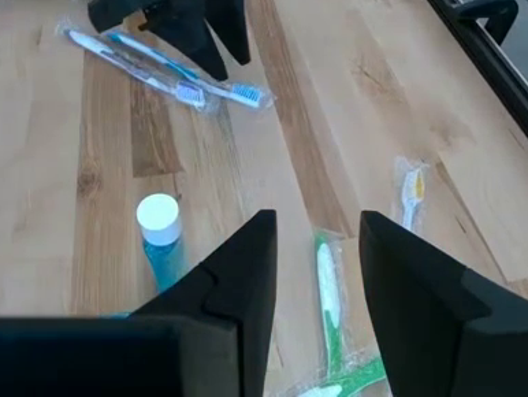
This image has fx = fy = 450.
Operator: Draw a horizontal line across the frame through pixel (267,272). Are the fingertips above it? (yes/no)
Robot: Yes
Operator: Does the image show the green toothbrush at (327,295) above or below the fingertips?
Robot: Below
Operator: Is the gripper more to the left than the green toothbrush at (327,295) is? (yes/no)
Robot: Yes
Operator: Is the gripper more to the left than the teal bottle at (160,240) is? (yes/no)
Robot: No
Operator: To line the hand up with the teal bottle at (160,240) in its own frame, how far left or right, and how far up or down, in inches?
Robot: left by 2.9; down by 3.0
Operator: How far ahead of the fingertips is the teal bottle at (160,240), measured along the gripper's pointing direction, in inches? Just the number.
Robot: 4.5
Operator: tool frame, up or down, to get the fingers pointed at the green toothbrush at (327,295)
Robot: down
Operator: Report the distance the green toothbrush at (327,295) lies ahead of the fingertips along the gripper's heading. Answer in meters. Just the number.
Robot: 0.153
